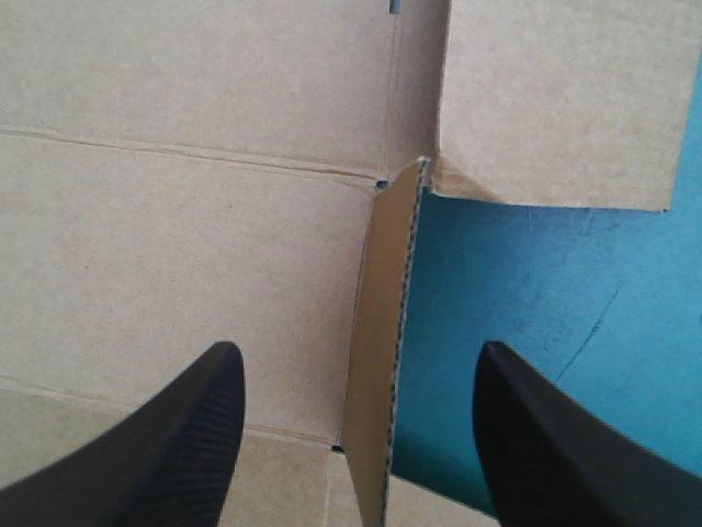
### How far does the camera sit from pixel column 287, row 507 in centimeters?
22.4 centimetres

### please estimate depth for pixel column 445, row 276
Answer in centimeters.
20.7 centimetres

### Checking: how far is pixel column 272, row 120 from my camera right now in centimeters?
20.7 centimetres

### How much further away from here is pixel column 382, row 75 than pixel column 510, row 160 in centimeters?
4.3 centimetres

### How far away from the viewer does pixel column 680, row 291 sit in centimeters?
19.4 centimetres

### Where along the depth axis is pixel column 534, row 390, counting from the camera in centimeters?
9.6 centimetres

